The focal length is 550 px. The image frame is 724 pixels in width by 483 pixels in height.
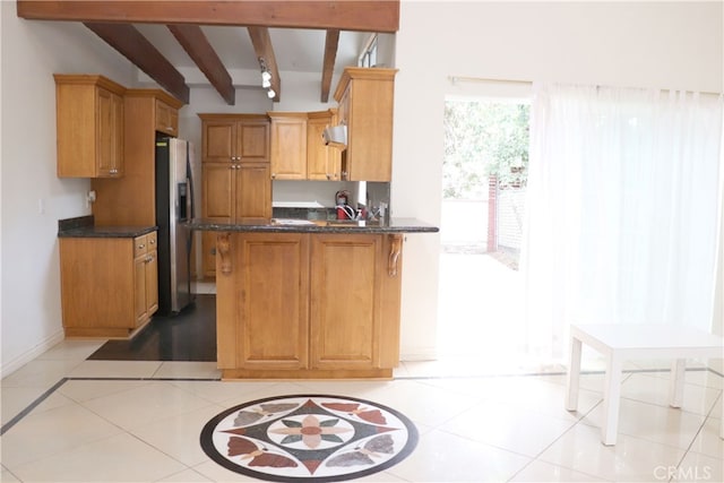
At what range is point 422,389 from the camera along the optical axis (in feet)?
11.6

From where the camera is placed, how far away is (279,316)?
141 inches

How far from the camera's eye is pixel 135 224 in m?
5.28

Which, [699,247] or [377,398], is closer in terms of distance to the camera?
[377,398]

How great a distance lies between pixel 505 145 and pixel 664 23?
147cm

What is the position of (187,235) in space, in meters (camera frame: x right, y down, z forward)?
(-1.83, -0.06, 5.73)

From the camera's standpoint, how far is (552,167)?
402 cm

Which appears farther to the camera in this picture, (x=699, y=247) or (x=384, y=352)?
(x=699, y=247)

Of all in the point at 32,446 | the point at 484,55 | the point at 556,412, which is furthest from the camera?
the point at 484,55

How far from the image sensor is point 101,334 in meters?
4.56

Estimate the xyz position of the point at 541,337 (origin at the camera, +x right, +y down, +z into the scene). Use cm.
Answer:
(135, 73, 414)

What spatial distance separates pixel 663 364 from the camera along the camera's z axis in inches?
167

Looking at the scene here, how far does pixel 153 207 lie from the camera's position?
5301mm

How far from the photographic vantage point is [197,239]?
7.21 metres

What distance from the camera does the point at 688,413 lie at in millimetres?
3299

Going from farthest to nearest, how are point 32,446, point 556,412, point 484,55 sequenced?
1. point 484,55
2. point 556,412
3. point 32,446

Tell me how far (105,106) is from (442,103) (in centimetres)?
288

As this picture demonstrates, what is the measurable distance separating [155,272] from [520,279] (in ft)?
11.0

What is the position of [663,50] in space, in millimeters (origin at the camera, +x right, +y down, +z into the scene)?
(2293, -1454, 4172)

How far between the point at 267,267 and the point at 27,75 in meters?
2.28

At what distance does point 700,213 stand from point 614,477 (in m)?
2.66

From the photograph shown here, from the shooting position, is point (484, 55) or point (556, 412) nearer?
point (556, 412)

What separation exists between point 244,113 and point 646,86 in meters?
4.81
